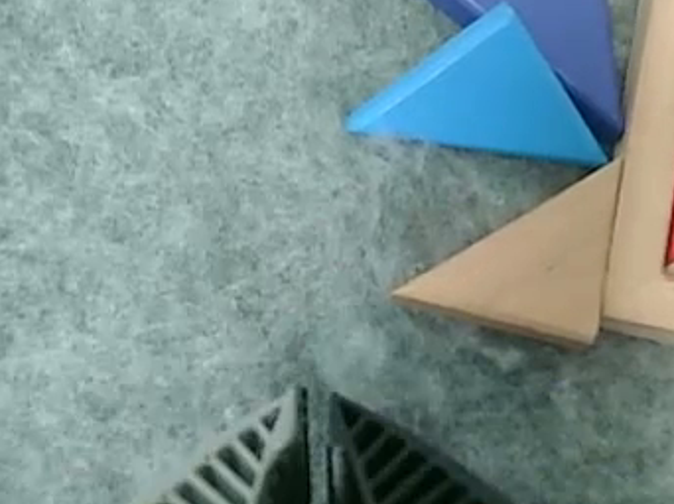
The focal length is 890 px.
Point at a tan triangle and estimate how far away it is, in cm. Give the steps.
Location: (537, 264)
Edges: (505, 226), (575, 344)
Size in the image = sqrt((575 - 505)**2 + (344 - 226)**2) = 137 px
Real size ~ 2.4 cm
Depth = focal length * real size / size in the image = 890 * 2.4 / 137 = 15.6 cm
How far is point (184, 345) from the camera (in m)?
0.146
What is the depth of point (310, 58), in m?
0.157
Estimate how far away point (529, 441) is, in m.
0.150
